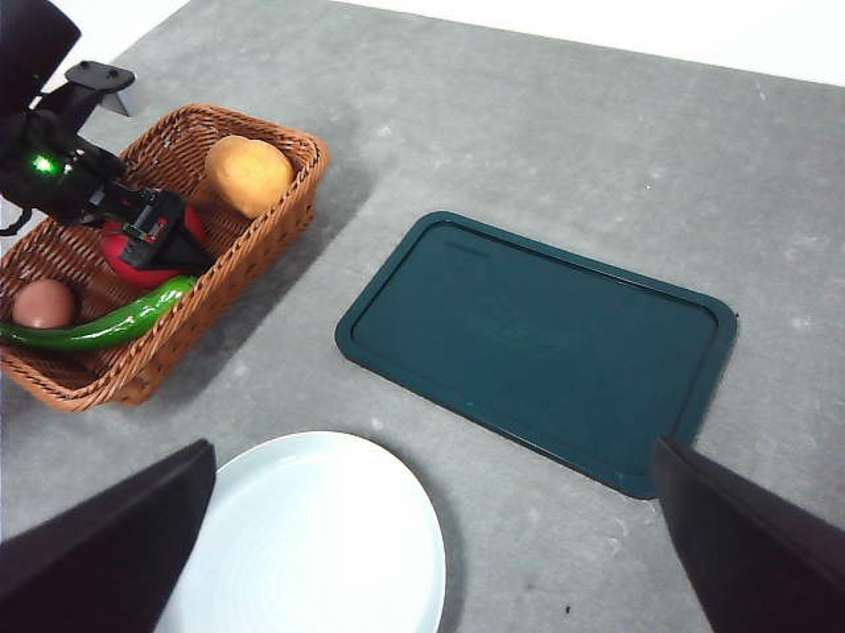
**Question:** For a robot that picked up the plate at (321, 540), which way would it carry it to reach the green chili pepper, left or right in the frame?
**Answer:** left

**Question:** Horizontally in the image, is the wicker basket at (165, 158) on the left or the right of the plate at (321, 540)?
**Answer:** left

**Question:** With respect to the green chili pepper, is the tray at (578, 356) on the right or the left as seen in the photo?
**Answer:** right

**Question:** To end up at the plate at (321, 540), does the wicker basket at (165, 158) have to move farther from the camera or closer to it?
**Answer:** closer

